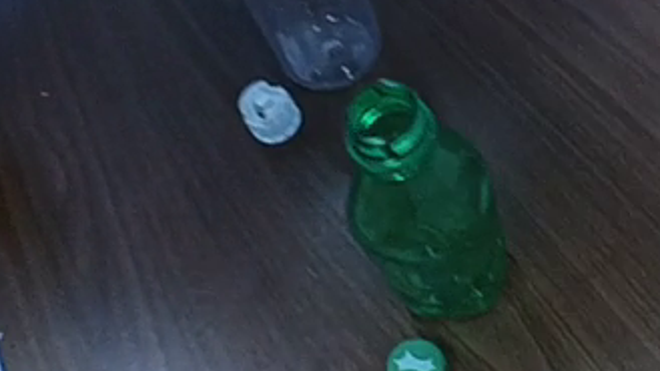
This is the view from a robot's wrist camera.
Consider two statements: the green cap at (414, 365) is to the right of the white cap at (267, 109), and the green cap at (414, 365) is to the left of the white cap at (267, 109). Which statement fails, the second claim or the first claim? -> the second claim
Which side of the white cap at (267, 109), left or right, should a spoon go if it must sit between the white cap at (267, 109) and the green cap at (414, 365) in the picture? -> right
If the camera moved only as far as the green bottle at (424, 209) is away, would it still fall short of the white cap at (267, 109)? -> yes
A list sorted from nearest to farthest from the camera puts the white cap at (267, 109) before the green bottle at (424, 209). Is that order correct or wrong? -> wrong
